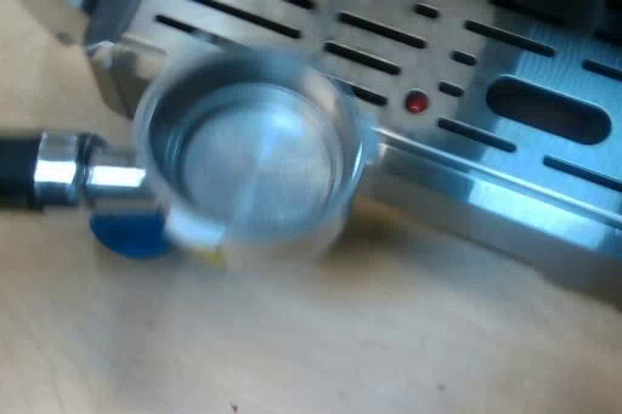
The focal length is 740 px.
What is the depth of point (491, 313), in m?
0.362
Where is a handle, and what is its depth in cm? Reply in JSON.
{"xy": [20, 148], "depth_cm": 22.0}
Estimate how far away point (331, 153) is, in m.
0.236
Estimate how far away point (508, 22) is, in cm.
33.3
